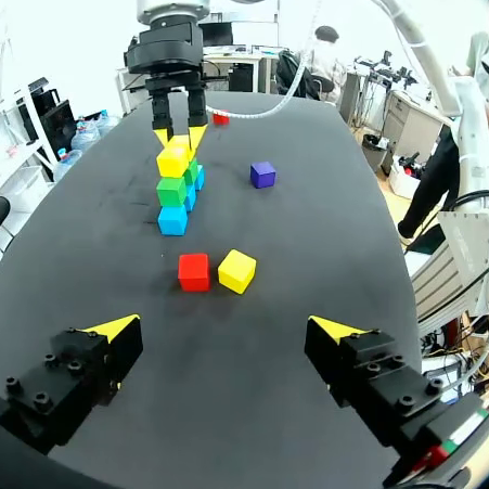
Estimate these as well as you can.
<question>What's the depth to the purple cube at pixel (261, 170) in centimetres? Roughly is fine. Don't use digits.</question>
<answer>Thirty-four centimetres</answer>
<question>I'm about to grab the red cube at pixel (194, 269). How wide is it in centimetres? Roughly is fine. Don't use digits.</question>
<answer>Three centimetres</answer>
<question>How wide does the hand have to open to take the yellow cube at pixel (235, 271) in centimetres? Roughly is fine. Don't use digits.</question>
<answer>Four centimetres</answer>
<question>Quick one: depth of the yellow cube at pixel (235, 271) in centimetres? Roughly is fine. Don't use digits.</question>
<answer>Twenty-four centimetres</answer>
